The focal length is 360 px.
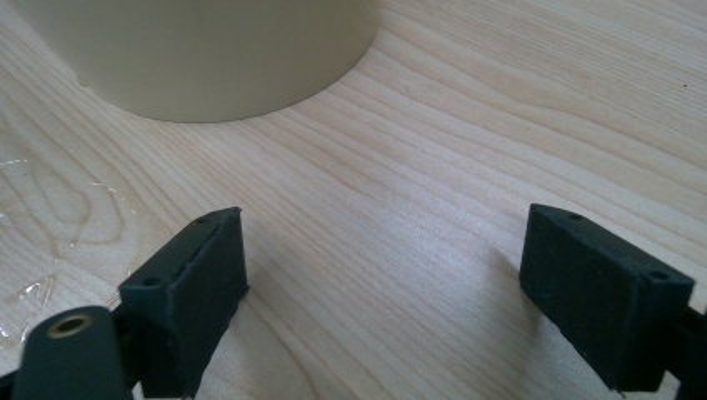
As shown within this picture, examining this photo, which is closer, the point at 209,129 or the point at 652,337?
the point at 652,337

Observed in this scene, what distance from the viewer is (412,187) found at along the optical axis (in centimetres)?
11.7

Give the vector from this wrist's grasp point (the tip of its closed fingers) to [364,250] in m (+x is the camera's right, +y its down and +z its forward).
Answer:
(-0.005, 0.008, -0.006)

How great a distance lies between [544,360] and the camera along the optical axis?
3.62 inches

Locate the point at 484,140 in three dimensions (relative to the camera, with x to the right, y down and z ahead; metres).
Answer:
(0.046, -0.020, 0.126)

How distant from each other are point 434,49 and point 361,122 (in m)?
0.049

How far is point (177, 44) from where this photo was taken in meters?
0.098

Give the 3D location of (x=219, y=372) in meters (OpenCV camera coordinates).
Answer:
(-0.034, 0.044, 0.091)

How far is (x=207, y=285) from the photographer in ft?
0.224

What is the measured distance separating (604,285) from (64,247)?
0.137m

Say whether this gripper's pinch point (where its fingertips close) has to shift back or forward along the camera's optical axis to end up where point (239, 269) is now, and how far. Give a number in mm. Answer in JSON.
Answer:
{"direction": "back", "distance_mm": 27}

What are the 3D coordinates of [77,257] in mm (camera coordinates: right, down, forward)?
(-81, 17, 105)

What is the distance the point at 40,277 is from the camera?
10.2 centimetres

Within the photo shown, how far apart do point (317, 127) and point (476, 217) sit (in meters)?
0.062

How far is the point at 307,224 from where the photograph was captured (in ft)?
0.363

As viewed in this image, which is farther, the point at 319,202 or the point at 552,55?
the point at 552,55

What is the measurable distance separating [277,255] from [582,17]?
0.164 meters

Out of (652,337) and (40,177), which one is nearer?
(652,337)

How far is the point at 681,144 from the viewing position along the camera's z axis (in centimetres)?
12.5

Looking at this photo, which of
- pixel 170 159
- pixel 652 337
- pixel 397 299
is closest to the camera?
pixel 652 337

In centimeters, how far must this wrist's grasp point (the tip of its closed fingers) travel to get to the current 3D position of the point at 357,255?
1.4

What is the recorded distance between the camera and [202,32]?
0.317 ft

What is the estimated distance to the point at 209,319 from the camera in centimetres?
6.9

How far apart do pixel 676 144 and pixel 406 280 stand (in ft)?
0.356

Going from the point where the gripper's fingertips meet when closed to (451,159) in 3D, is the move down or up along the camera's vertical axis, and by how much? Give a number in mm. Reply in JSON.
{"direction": "up", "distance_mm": 20}

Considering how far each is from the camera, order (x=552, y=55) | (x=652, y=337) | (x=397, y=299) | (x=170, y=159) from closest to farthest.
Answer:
(x=652, y=337)
(x=397, y=299)
(x=170, y=159)
(x=552, y=55)

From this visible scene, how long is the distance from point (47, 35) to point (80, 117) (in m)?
0.034
